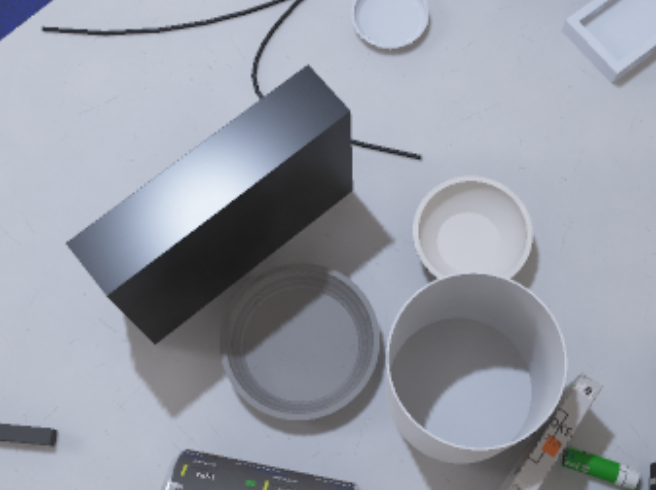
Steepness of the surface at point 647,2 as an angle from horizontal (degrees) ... 0
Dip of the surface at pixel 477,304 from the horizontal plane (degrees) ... 89
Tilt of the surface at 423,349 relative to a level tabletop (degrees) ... 0
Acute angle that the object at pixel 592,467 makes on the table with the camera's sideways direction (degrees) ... 20
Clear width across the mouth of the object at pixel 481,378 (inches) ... 4
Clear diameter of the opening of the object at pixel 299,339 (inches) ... 4
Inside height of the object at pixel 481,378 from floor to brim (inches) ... 4
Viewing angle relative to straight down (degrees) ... 18
